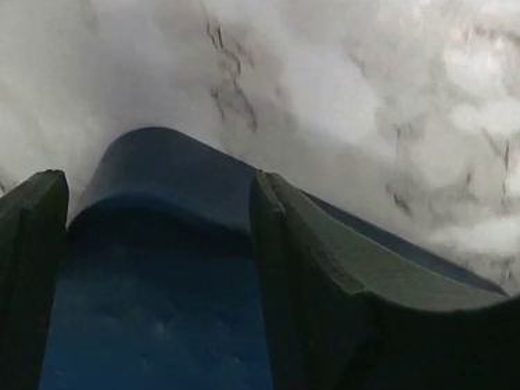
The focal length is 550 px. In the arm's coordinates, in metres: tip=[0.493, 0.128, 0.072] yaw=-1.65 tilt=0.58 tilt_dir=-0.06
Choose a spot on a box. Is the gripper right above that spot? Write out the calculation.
Box: at (151, 304)
Spot straight below the gripper: (158, 180)
Gap right in the image ≈ -0.001 m
Gap up in the image ≈ -0.032 m
Image right, in the arm's axes = (cos(yaw), sin(yaw)) = (cos(-1.65), sin(-1.65)) = (-0.079, -0.997)
Image up, in the arm's axes = (-sin(yaw), cos(yaw)) = (0.997, -0.079)
Move = gap right * image right + gap up * image up = -0.001 * (-0.079, -0.997) + (-0.032) * (0.997, -0.079) = (-0.032, 0.004) m
Goal = tip + move = (0.493, 0.128) + (-0.032, 0.004) = (0.461, 0.132) m
Length of the move = sqrt((-0.032)^2 + 0.004^2) = 0.032 m
Lined up (within 0.02 m)? 0.032 >= 0.02, so no
